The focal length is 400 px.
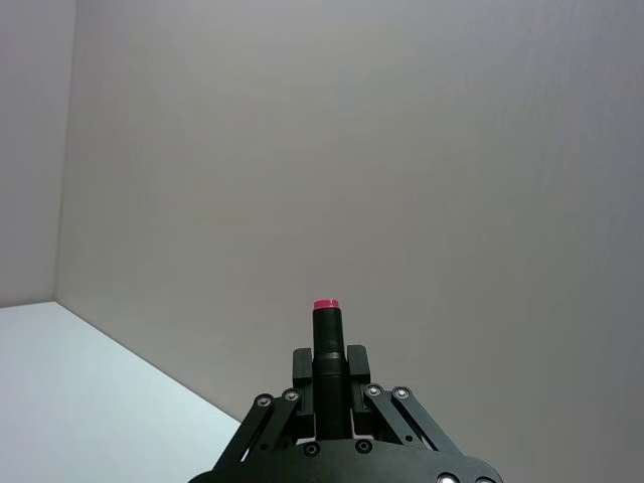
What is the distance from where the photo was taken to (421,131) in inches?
14.14

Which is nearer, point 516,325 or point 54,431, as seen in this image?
point 516,325

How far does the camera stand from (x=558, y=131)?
301 mm

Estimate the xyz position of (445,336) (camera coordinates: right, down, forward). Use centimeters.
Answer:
(11.3, 8.5, 35.4)

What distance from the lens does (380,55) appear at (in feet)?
1.233

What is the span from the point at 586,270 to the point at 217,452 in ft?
1.319

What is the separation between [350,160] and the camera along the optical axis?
0.399 metres

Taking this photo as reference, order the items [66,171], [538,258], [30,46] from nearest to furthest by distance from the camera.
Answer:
1. [538,258]
2. [30,46]
3. [66,171]

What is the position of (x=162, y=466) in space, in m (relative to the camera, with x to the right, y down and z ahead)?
(-0.160, 0.229, 0.400)

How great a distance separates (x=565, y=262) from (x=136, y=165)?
543 mm

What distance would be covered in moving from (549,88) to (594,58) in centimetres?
3.2

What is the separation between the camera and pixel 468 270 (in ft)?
1.120

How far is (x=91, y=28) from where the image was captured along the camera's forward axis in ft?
2.007

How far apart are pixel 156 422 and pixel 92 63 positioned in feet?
1.777

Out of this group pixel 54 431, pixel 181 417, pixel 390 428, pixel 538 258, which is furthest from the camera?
pixel 181 417

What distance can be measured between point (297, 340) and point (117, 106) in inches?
17.45

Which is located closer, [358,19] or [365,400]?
[365,400]

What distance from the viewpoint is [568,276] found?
300 millimetres

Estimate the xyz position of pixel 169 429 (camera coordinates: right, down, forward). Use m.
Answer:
(-0.174, 0.217, 0.455)

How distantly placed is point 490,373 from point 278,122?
1.079 ft

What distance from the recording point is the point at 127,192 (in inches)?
23.08

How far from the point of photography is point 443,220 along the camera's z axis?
1.155 ft
